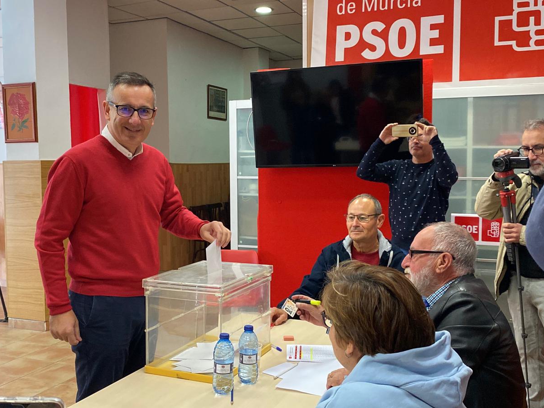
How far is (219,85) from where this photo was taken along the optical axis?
825 cm

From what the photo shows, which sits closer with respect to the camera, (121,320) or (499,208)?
(121,320)

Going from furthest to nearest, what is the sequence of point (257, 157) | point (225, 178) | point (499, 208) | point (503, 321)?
point (225, 178)
point (257, 157)
point (499, 208)
point (503, 321)

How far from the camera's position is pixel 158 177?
2463mm

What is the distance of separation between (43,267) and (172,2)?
4960 millimetres

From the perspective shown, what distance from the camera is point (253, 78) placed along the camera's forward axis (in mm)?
3890

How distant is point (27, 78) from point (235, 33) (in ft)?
11.6

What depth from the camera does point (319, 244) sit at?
3.96 metres

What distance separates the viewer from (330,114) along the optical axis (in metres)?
3.78

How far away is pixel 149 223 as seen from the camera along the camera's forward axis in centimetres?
235

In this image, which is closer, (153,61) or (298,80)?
(298,80)

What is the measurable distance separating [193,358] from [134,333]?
0.37 meters

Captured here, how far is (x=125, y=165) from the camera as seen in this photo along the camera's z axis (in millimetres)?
2288

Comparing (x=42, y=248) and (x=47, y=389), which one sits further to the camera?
(x=47, y=389)

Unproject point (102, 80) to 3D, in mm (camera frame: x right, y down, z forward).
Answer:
(-2015, -1471, 6476)

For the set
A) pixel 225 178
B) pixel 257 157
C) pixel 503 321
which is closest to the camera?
pixel 503 321

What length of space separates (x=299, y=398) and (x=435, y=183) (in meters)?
1.78

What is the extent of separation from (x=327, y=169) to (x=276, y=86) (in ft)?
2.25

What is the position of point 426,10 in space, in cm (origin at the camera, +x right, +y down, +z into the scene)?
(116, -145, 418)

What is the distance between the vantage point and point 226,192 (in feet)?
28.3

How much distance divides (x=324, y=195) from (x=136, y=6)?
13.0ft

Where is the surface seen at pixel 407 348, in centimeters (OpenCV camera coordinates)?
(30, 32, 122)

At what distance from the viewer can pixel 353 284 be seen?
1272 millimetres
